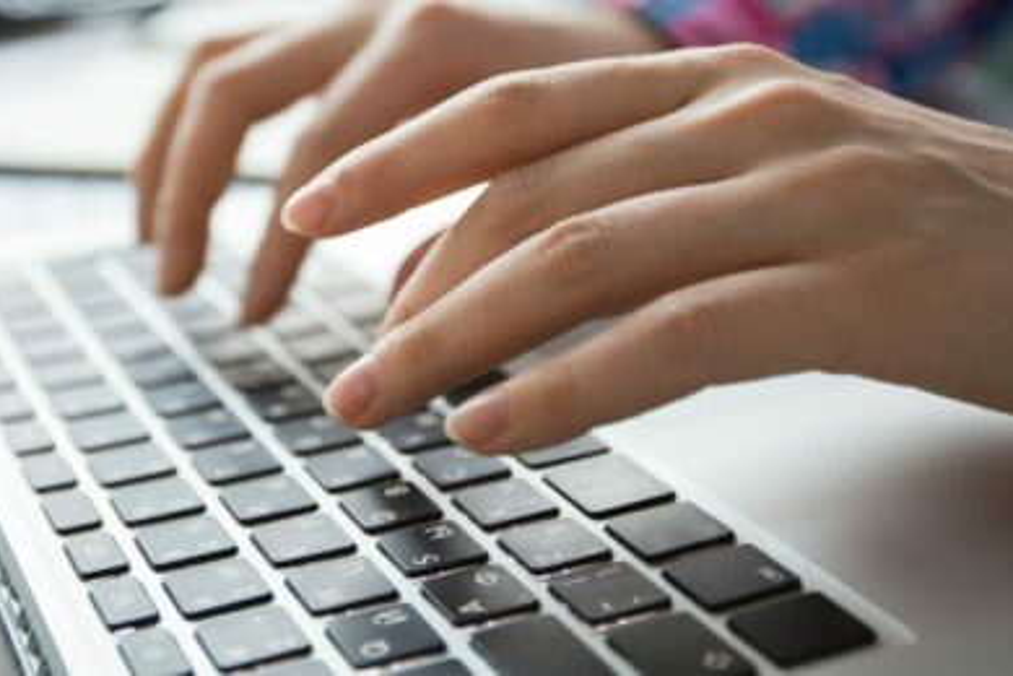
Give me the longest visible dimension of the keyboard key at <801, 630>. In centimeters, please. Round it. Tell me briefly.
close to 2 cm

